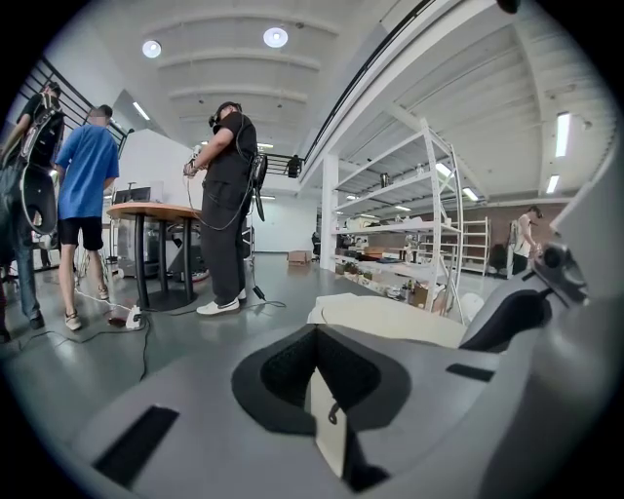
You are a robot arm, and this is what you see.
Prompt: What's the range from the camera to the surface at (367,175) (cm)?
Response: Roughly 200.2 cm from the viewpoint.

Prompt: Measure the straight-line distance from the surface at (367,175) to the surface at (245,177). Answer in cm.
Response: They're about 178.9 cm apart.

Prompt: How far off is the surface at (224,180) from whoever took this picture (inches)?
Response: Somewhere near 32.2 in.

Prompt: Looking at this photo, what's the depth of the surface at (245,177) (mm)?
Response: Roughly 918 mm.

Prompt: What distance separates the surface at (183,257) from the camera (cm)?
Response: That's 103.2 cm.

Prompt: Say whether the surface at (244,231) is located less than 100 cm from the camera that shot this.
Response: no

